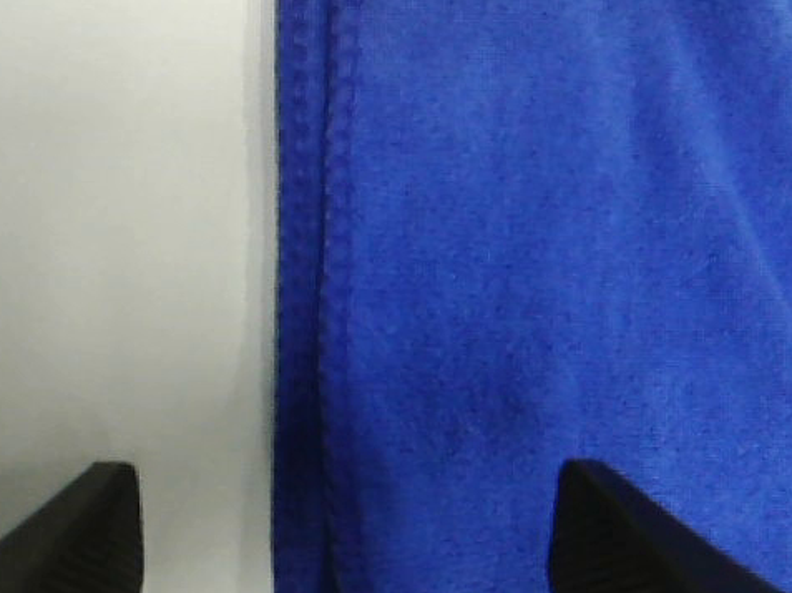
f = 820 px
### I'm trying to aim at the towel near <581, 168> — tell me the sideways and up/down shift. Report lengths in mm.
Right by 45 mm, up by 42 mm.

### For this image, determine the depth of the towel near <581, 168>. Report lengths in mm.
Approximately 152 mm.

